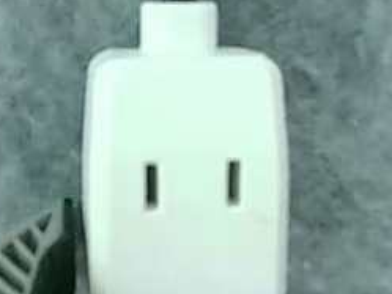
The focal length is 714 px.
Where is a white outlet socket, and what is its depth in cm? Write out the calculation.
Pixel: (186, 206)
Opposite edges: (82, 193), (288, 193)
Apparent size = 288 - 82 = 206 px
Real size ~ 2.9 cm
Depth = focal length * real size / apparent size = 714 * 2.9 / 206 = 10.1 cm
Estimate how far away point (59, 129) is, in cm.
11.6
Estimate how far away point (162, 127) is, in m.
0.098
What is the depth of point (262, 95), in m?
0.099
